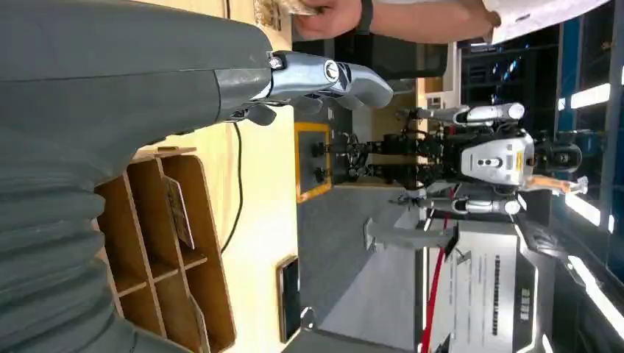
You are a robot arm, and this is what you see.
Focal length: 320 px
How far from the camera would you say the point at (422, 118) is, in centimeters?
214cm
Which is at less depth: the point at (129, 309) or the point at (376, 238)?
the point at (129, 309)
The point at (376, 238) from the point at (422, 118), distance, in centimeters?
253cm
